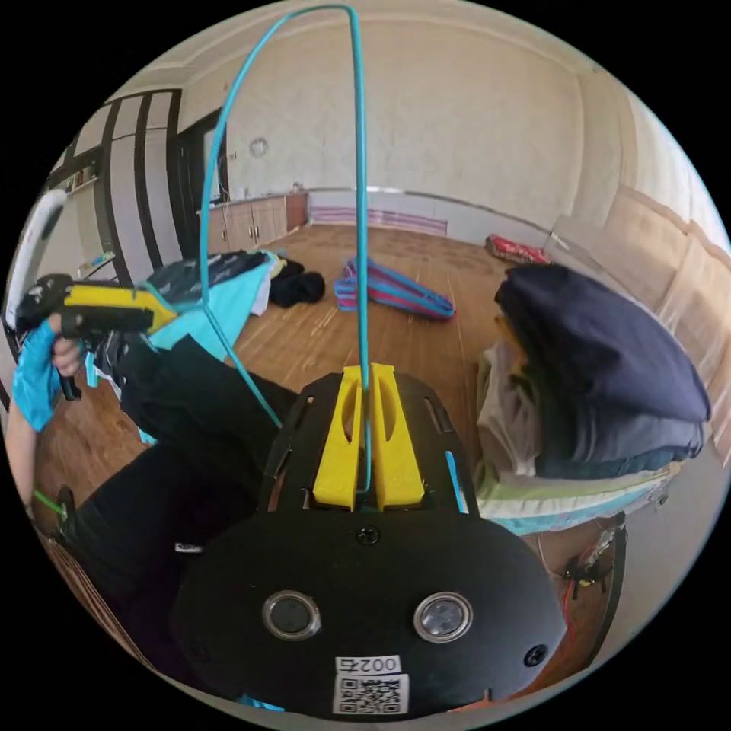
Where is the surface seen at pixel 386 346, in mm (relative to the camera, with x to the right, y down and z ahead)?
(46, -56, 541)

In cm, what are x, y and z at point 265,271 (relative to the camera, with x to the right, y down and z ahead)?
(-35.4, -33.3, 63.9)

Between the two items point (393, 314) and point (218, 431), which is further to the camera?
point (393, 314)

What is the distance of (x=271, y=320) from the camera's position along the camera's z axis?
59.4 centimetres

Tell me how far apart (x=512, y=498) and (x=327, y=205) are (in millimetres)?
2677

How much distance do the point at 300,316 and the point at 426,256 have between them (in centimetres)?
99.8

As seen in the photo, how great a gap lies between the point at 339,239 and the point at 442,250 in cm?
77.9

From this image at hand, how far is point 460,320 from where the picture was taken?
2.209 feet

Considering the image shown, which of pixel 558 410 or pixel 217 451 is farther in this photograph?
pixel 217 451

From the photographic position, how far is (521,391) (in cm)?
26.5

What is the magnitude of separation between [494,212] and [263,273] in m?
2.248

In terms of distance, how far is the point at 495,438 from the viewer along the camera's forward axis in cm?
31.3

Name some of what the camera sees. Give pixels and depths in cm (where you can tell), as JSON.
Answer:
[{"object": "shorts", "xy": [190, 396], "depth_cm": 31.8}, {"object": "hanger wire", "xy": [358, 190]}]

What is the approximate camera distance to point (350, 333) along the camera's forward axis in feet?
1.855

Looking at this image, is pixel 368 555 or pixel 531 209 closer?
pixel 368 555

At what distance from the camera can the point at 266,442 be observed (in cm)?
31.5

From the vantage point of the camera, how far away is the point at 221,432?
298 mm

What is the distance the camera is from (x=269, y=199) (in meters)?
1.554
